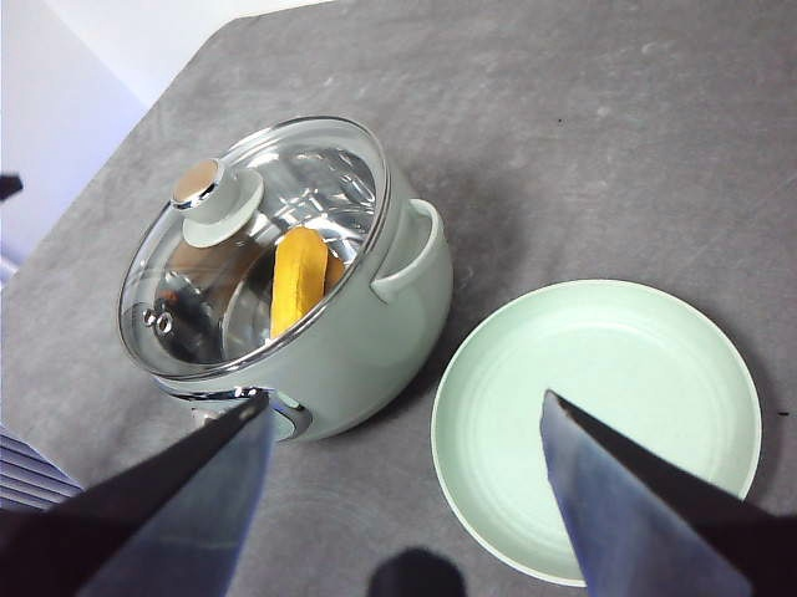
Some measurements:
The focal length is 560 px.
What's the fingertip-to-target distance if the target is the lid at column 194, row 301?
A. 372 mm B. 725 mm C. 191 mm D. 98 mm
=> A. 372 mm
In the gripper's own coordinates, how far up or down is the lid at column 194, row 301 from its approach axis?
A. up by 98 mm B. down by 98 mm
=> B. down by 98 mm
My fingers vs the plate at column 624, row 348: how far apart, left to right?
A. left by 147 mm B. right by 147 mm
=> B. right by 147 mm
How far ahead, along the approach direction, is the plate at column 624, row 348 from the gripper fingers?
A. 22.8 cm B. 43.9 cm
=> A. 22.8 cm
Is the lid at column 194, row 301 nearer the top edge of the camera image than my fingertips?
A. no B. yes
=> B. yes
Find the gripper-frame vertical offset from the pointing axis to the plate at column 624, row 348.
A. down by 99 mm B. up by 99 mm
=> A. down by 99 mm
